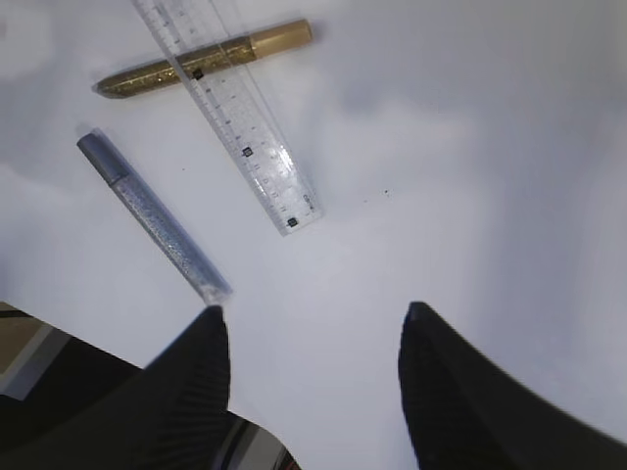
From where the camera is, is the surface at 102,117 the more distant one compared to the surface at 585,37?
Answer:
Yes
how far away is the silver glue pen at pixel 152,214 from the camera in this shot
Answer in centimeters. No need to be exact. Just the number.
Answer:
30
How much distance lies between the surface at 102,117 and the surface at 585,37, point to point? Answer in centimeters. No need to be exact. Just the number.
Answer:
28
Which object lies further away from the lens, the surface at 99,446 or the surface at 201,294?
Answer:
surface at 201,294
how far away is the surface at 168,289 from the camera in this shot
Answer in centimeters. No need to be exact. Just the number.
Answer:
32
Judging from the image, how far is the silver glue pen at pixel 152,214 from the surface at 289,103? Answer in centimeters. No need to be exact. Just the number.
Answer:
11
Distance of the surface at 361,243 from the lens? Answer in centimeters. No need to be exact. Just the number.
Answer:
29
Is the surface at 289,103 more than 40 centimeters from where the picture was taken?
Answer:
No
